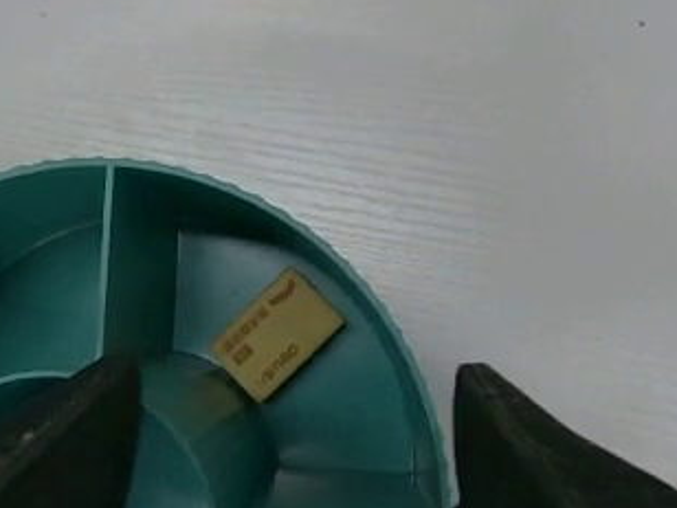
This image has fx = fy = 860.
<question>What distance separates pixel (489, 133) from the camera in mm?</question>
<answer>268 millimetres</answer>
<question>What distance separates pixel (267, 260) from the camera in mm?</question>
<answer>212 millimetres</answer>
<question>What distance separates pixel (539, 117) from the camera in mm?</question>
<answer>268 millimetres</answer>
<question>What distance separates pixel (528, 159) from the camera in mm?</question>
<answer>267 millimetres</answer>
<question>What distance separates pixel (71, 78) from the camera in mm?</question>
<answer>273 millimetres</answer>
